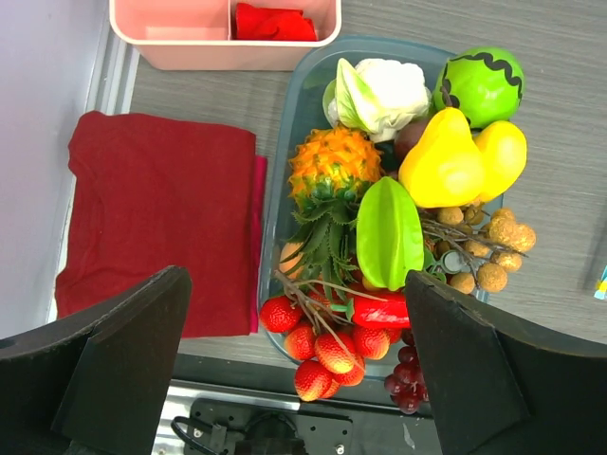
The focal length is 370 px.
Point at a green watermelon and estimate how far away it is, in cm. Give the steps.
Position in the image: (484, 80)
Edges: (445, 67), (518, 104)
Span in the image = sqrt((518 - 445)^2 + (104 - 67)^2) = 82 px
Physical span ≈ 7.7 cm
Depth = focal length * physical span / span in the image = 370 * 7.7 / 82 = 34.7 cm
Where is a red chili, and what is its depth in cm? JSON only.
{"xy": [383, 308], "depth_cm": 32.9}
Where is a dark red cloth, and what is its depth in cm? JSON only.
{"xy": [160, 218], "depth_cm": 41.9}
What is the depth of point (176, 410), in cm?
44.5
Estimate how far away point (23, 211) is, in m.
0.38
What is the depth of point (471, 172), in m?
0.31
